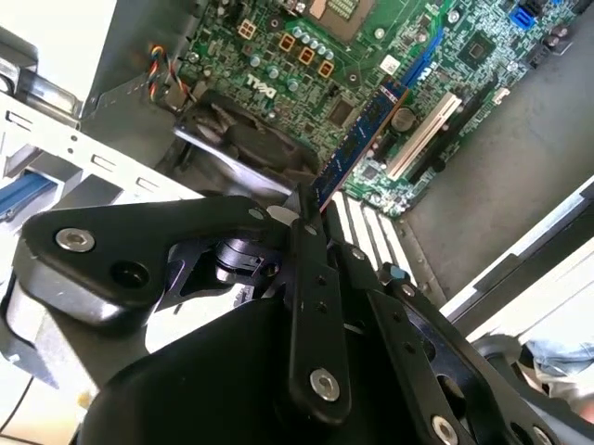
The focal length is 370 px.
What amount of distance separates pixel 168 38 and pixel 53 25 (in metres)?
0.111

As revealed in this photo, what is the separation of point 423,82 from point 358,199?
12.0 centimetres

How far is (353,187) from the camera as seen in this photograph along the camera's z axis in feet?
1.171

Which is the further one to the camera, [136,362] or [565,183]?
[565,183]

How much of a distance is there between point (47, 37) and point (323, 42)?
0.635 feet

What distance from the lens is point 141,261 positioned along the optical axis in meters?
0.074

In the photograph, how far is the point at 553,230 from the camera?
0.201 meters

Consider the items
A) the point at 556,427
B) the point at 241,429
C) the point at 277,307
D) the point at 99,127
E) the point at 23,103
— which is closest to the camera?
the point at 241,429

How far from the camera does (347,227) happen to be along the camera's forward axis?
0.297 metres

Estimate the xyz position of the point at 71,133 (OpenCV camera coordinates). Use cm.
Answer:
(-10.3, -4.0, 16.7)

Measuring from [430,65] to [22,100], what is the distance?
279 mm

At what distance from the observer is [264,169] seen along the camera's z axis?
0.674ft

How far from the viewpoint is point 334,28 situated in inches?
11.10

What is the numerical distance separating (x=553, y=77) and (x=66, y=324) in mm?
342

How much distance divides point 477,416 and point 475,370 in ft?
0.036

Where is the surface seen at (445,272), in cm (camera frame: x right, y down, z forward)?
(11.7, 3.9, 28.6)

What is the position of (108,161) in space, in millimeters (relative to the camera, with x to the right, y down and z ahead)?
(-90, -29, 174)

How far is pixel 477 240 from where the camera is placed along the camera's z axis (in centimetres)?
27.2

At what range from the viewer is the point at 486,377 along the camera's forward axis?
3.57 inches

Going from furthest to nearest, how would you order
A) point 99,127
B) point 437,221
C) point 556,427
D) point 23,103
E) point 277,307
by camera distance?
point 556,427 > point 437,221 > point 99,127 > point 23,103 > point 277,307

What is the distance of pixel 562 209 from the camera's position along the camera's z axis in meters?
0.197

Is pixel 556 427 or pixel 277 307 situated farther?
pixel 556 427

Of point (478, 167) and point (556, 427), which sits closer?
point (478, 167)
